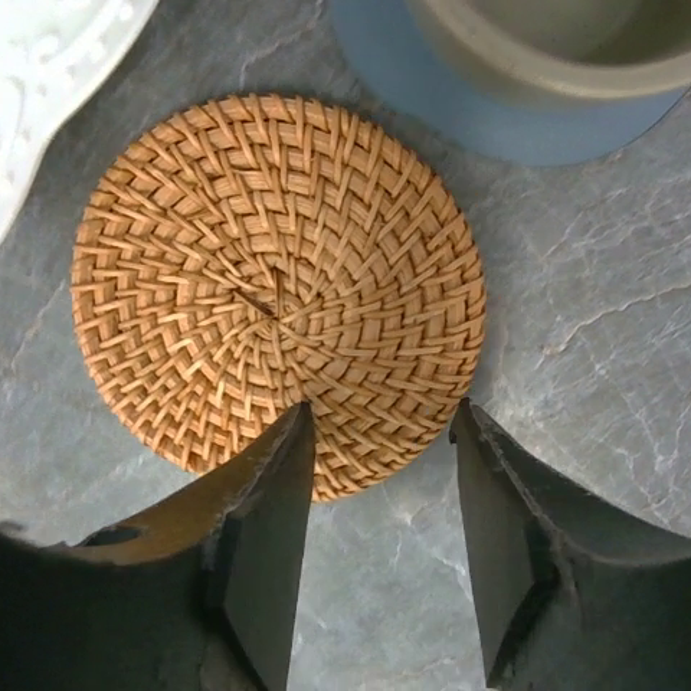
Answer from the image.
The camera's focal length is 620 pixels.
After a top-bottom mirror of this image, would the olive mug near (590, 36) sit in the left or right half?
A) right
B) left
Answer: A
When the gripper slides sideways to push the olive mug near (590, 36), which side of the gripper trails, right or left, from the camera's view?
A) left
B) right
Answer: A
